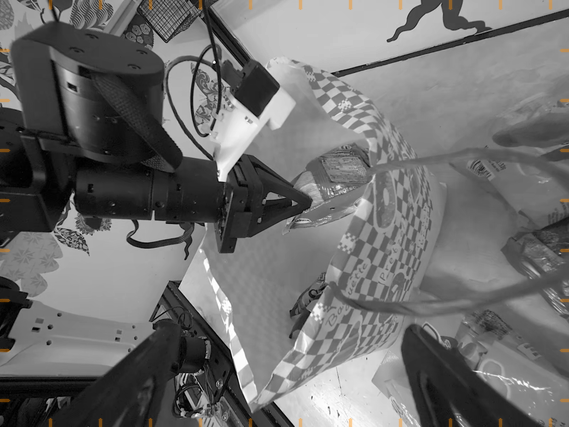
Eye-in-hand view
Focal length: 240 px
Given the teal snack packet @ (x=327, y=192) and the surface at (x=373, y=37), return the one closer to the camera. the teal snack packet @ (x=327, y=192)
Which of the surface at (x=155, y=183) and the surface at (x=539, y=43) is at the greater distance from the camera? the surface at (x=539, y=43)
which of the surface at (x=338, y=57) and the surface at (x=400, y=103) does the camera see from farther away the surface at (x=338, y=57)
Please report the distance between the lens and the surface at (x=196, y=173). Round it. 21 centimeters
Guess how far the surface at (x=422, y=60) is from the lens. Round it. 50 centimeters
